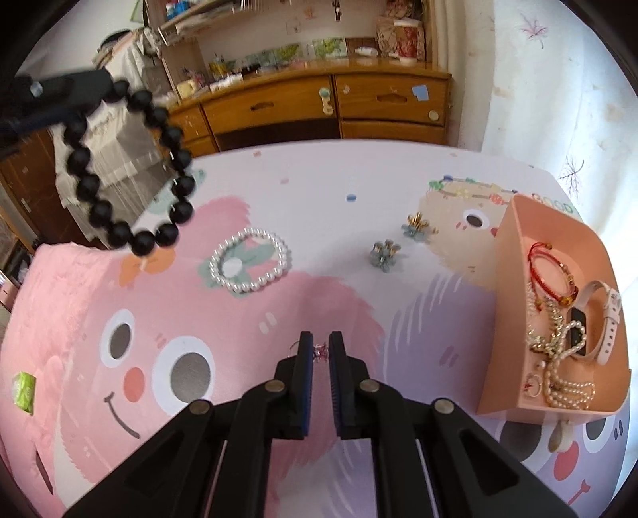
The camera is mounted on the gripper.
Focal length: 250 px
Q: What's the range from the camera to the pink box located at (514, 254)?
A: 13.4 cm
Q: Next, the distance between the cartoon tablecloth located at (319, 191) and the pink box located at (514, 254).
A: 20.1 cm
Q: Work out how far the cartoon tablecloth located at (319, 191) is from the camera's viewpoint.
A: 25.7 cm
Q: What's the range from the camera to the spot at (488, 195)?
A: 22.0 cm
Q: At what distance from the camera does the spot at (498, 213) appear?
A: 20.3 cm
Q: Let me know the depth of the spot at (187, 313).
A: 19.2 cm
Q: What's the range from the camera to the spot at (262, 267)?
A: 20.7 cm
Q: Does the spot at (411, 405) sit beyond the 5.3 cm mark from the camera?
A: yes
